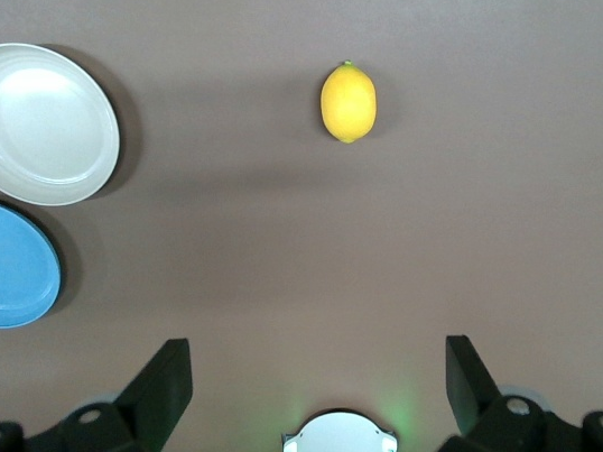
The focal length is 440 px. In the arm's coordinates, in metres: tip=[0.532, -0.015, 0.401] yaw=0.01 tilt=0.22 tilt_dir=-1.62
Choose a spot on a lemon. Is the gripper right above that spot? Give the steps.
Lemon: at (349, 107)
Going straight down, the gripper lands at: (338, 134)
Error right in the picture ≈ 0.012 m
Error up in the picture ≈ 0.033 m
Picture right, in the arm's axes = (cos(yaw), sin(yaw)) = (cos(0.01), sin(0.01)) = (1.000, 0.010)
Picture up, in the arm's axes = (-sin(yaw), cos(yaw)) = (-0.010, 1.000)
Move = error right × picture right + error up × picture up = 0.012 × (1.000, 0.010) + 0.033 × (-0.010, 1.000) = (0.012, 0.033) m
Goal = tip + move = (0.532, -0.015) + (0.012, 0.033) = (0.544, 0.018) m
Distance to move = √(0.012² + 0.033²) = 0.035 m
Lined up (within 0.02 m)? 0.035 ≥ 0.02, so no
